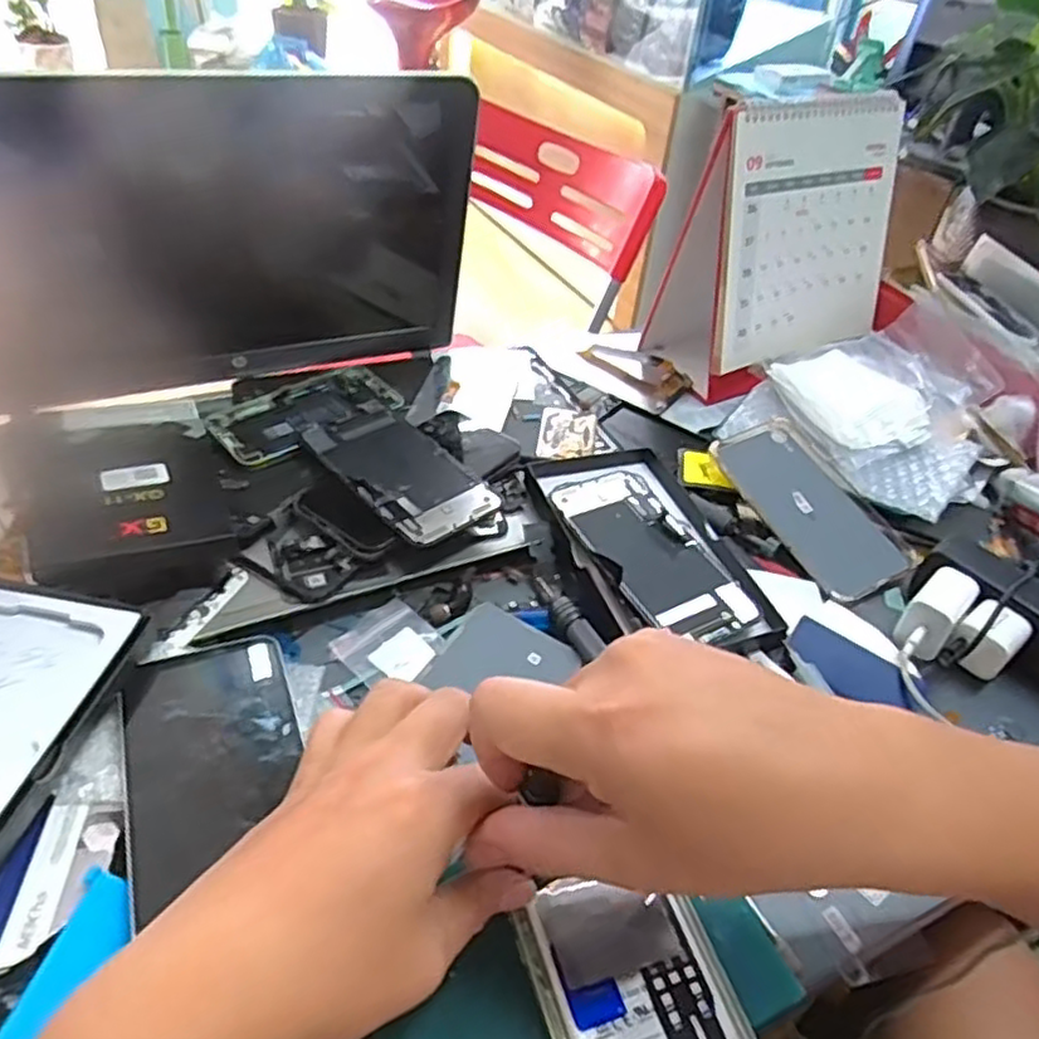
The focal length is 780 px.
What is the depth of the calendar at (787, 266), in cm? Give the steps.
Edges: (844, 93), (730, 397)
Real span ≈ 27.8 cm
Span in pixels = √((844 - 730)² + (397 - 93)²) = 325 px
Distance from the camera = focal length × real span / span in pixels = 780 × 27.8 / 325 = 66.7 cm
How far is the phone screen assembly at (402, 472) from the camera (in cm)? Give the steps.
Edges: (313, 425), (441, 541)
Real span ≈ 11.4 cm
Span in pixels = √((441 - 313)² + (541 - 425)²) = 173 px
Distance from the camera = focal length × real span / span in pixels = 780 × 11.4 / 173 = 51.4 cm
